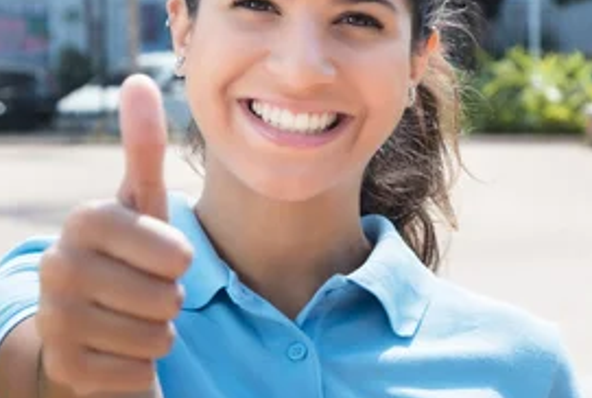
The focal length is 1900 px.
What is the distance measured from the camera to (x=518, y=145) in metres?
23.9

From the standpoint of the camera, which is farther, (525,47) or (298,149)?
(525,47)

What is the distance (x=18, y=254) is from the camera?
183cm

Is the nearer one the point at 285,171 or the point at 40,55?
the point at 285,171

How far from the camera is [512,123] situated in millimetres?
25584

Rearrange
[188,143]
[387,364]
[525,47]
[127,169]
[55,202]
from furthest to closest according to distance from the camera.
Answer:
[525,47] > [55,202] > [188,143] > [387,364] > [127,169]

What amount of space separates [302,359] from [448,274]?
28.2 ft

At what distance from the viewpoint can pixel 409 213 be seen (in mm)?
2248

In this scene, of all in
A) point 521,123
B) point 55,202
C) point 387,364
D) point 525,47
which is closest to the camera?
point 387,364

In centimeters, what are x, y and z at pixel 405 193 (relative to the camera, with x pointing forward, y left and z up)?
(223, -13, 1)

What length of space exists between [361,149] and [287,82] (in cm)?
12

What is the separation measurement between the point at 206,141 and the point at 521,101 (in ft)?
78.6

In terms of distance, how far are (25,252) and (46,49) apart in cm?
3601

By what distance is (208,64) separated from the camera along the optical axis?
5.99 feet

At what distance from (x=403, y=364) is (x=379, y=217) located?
303 mm

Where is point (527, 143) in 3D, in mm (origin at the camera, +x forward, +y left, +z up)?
(24431, -2976, 716)

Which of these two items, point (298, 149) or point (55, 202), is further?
point (55, 202)

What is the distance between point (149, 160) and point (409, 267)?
0.52 metres

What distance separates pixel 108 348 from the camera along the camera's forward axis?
144 centimetres

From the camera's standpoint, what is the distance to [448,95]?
2.31 metres

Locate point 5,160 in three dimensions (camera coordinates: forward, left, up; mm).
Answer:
(22124, 3381, 445)

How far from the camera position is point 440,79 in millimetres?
2296

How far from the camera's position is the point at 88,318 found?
56.3 inches
